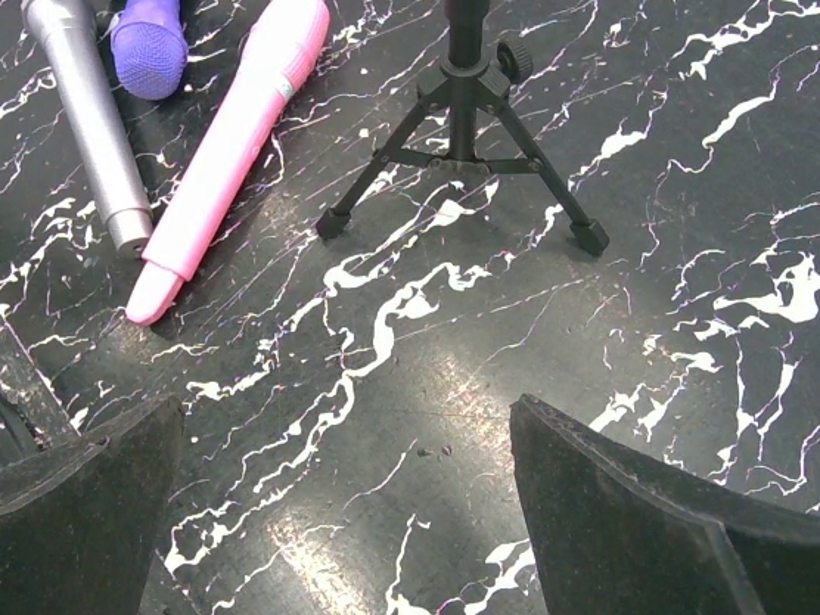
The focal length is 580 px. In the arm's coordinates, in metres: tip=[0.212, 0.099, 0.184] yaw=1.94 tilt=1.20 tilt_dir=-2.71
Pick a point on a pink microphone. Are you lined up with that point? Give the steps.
Pink microphone: at (286, 37)
Spot straight below the gripper: (396, 470)
Error right in the image ≈ -0.059 m
Error up in the image ≈ 0.259 m
Image right, in the arm's axes = (cos(yaw), sin(yaw)) = (cos(1.94), sin(1.94)) = (-0.361, 0.933)
Image up, in the arm's axes = (-sin(yaw), cos(yaw)) = (-0.933, -0.361)
Move = error right × image right + error up × image up = -0.059 × (-0.361, 0.933) + 0.259 × (-0.933, -0.361) = (-0.220, -0.149) m
Goal = tip + move = (0.212, 0.099) + (-0.220, -0.149) = (-0.008, -0.050) m
Length of the move = √((-0.220)² + (-0.149)²) = 0.266 m
Lined up (within 0.02 m)? 0.266 ≥ 0.02, so no
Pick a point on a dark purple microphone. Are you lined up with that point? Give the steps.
Dark purple microphone: at (149, 49)
Spot straight below the gripper: (396, 470)
Error right in the image ≈ -0.149 m
Error up in the image ≈ 0.263 m
Image right, in the arm's axes = (cos(yaw), sin(yaw)) = (cos(1.94), sin(1.94)) = (-0.361, 0.933)
Image up, in the arm's axes = (-sin(yaw), cos(yaw)) = (-0.933, -0.361)
Move = error right × image right + error up × image up = -0.149 × (-0.361, 0.933) + 0.263 × (-0.933, -0.361) = (-0.192, -0.234) m
Goal = tip + move = (0.212, 0.099) + (-0.192, -0.234) = (0.020, -0.135) m
Length of the move = √((-0.192)² + (-0.234)²) = 0.303 m
Lined up (within 0.02 m)? 0.303 ≥ 0.02, so no
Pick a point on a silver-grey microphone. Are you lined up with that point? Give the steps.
Silver-grey microphone: at (58, 9)
Spot straight below the gripper: (396, 470)
Error right in the image ≈ -0.222 m
Error up in the image ≈ 0.308 m
Image right, in the arm's axes = (cos(yaw), sin(yaw)) = (cos(1.94), sin(1.94)) = (-0.361, 0.933)
Image up, in the arm's axes = (-sin(yaw), cos(yaw)) = (-0.933, -0.361)
Move = error right × image right + error up × image up = -0.222 × (-0.361, 0.933) + 0.308 × (-0.933, -0.361) = (-0.207, -0.318) m
Goal = tip + move = (0.212, 0.099) + (-0.207, -0.318) = (0.005, -0.219) m
Length of the move = √((-0.207)² + (-0.318)²) = 0.379 m
Lined up (within 0.02 m)? 0.379 ≥ 0.02, so no
